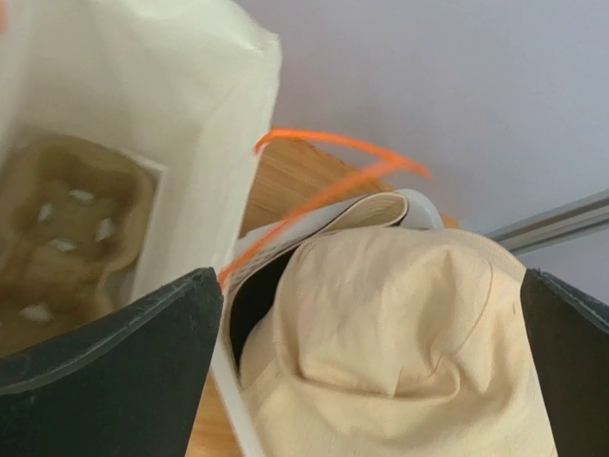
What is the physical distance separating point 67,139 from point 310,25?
21.2 centimetres

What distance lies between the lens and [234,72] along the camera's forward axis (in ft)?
1.070

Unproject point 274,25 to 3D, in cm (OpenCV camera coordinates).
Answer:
(-2.5, -17.4, 45.9)

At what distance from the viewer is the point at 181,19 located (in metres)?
0.303

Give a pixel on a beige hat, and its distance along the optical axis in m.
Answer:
[398,359], 0.354 m

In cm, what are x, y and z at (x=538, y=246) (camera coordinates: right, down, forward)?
(29.0, 2.3, 62.7)

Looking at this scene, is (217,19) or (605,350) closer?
(605,350)

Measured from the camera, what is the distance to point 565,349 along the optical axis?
0.364 feet

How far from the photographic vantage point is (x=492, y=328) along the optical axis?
337 millimetres

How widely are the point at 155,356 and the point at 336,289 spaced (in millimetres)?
269

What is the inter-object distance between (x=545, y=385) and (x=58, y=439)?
0.342 feet

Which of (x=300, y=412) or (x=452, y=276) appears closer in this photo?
(x=452, y=276)

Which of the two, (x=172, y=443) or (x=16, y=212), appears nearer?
(x=172, y=443)

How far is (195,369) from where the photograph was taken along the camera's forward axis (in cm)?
13.3

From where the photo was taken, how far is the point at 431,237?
0.357 m

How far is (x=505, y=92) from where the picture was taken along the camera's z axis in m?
0.452

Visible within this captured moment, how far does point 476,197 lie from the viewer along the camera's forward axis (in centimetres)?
61.6

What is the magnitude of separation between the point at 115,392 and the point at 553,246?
610 millimetres

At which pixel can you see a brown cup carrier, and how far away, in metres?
(40, 247), 0.423 metres
